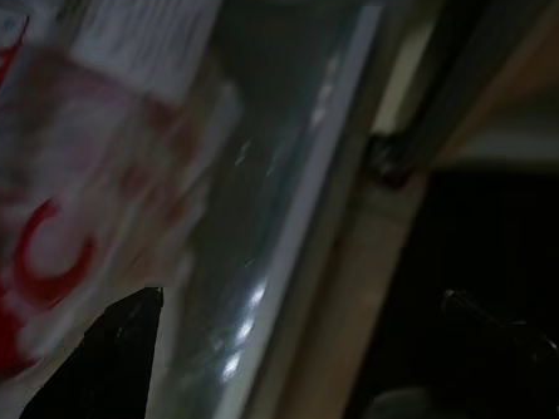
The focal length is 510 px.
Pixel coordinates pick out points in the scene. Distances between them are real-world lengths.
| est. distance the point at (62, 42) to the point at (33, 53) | 15 mm |
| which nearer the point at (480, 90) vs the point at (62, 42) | the point at (62, 42) |
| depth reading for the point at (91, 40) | 255 mm |
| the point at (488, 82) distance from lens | 396 mm |
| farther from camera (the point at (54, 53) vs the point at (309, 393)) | the point at (309, 393) |
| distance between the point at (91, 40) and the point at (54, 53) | 19 mm |
